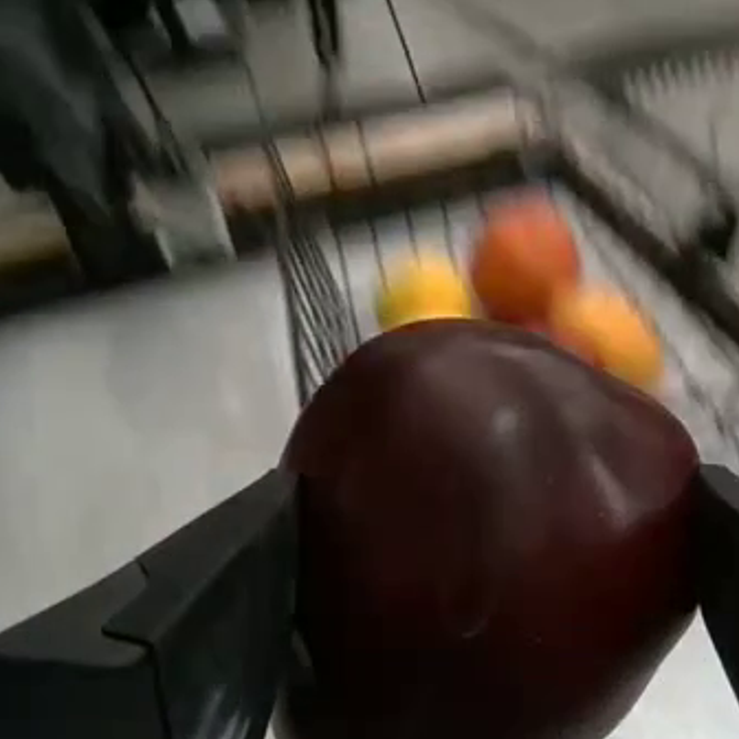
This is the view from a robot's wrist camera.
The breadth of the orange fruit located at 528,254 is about 5.4 centimeters.
